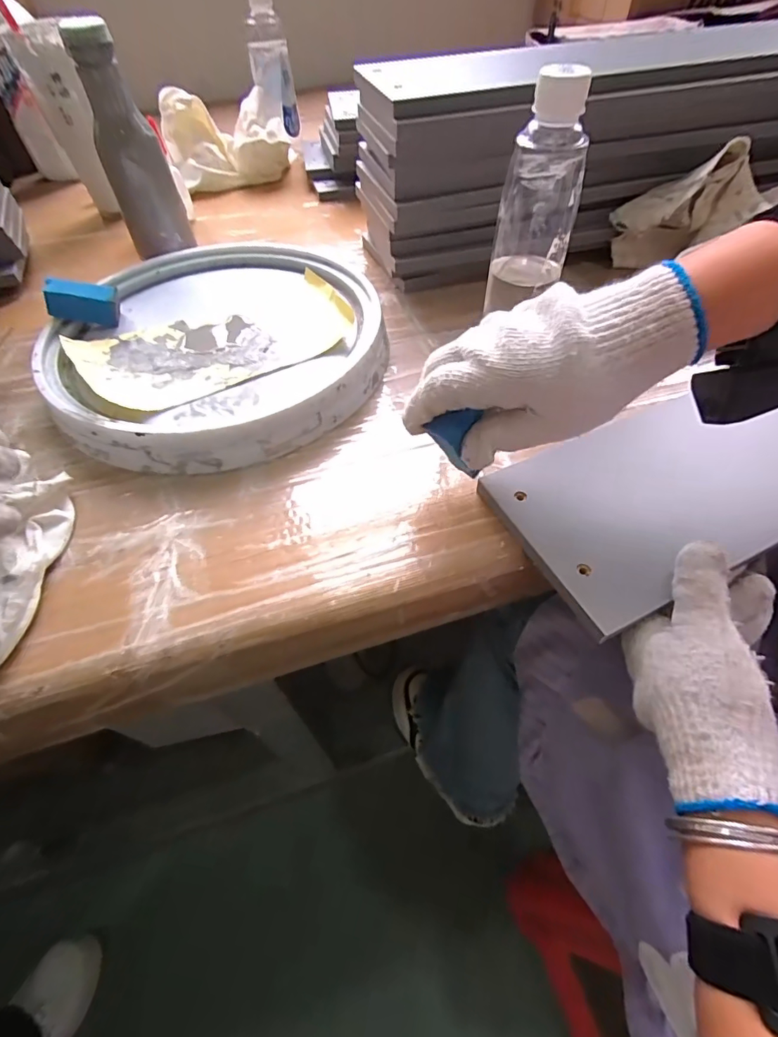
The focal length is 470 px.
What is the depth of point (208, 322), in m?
0.408
